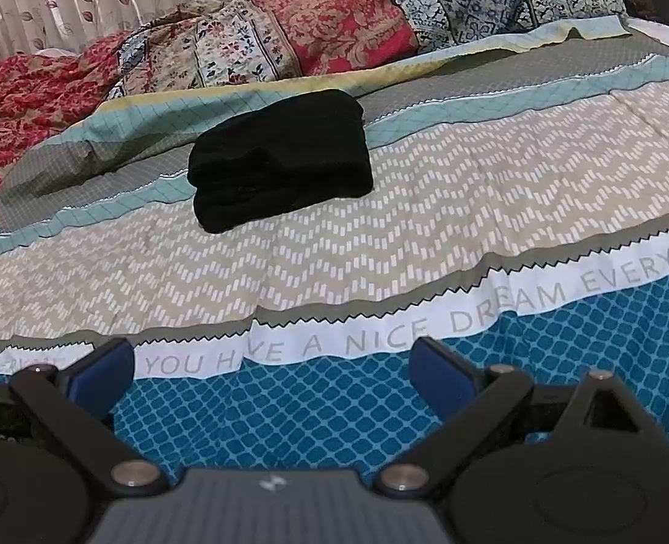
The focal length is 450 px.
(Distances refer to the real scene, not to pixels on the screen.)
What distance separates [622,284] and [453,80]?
49.5 cm

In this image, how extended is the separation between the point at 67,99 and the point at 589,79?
114.0 cm

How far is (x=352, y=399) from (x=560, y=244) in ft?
0.64

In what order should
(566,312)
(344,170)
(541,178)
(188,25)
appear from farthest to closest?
(188,25) → (344,170) → (541,178) → (566,312)

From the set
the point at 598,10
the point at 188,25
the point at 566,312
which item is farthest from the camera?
the point at 188,25

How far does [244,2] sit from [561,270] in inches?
39.08

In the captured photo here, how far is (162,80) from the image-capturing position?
0.78 m

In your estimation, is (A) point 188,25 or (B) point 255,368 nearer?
(B) point 255,368

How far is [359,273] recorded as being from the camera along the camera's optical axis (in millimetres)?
386

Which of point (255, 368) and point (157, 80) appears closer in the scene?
point (255, 368)

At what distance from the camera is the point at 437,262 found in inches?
14.05

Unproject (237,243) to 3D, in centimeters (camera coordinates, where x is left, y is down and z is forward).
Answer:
(10.4, -3.0, 47.8)

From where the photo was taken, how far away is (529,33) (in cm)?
72.5

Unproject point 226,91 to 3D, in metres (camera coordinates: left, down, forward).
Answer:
(0.184, -0.313, 0.731)

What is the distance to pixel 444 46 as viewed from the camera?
2.563 ft

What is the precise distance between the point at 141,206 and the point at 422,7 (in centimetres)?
62.2

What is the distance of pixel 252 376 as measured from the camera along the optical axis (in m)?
0.31

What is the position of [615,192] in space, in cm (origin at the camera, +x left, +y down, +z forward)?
(-25.0, -6.3, 34.2)

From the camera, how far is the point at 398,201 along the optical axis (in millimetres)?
452

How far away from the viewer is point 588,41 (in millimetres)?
636

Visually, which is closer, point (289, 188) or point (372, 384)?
point (372, 384)

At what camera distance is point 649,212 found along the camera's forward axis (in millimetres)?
311

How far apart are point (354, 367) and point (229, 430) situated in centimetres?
9.2
